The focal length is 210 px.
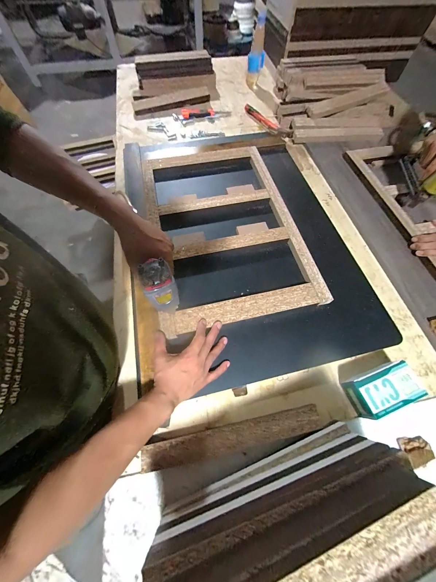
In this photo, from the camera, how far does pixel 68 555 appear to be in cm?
89.5

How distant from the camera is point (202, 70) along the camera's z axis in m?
0.886

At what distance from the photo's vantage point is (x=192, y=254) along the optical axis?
0.502 metres

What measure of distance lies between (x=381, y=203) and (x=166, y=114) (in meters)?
0.837

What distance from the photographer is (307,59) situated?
0.893m

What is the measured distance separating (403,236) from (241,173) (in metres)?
0.493

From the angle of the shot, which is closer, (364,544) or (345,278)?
(364,544)

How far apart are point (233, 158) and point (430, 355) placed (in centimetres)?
72.9

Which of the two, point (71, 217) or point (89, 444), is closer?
point (89, 444)

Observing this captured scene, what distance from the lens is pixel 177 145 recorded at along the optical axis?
74.0 cm

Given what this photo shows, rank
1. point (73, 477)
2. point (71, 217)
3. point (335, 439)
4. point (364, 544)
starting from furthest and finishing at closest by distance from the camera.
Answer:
point (71, 217) → point (335, 439) → point (73, 477) → point (364, 544)

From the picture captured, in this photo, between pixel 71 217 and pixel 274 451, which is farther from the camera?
pixel 71 217

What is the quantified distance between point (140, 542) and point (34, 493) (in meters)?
0.210

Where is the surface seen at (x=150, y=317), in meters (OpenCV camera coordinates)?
(-0.140, 0.055, 0.433)

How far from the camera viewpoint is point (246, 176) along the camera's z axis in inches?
25.72

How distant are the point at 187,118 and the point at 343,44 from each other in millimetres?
753

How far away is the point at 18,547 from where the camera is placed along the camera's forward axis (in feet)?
0.591

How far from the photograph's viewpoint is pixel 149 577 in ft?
0.664

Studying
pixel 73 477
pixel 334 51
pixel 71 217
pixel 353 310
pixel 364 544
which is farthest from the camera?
pixel 71 217

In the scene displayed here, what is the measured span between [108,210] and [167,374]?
10.92 inches

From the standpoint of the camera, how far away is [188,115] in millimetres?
809

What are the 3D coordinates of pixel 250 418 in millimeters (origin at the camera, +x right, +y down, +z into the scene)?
(59, 231, 379)

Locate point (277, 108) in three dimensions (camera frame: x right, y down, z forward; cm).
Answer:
(23.4, -71.4, 81.8)
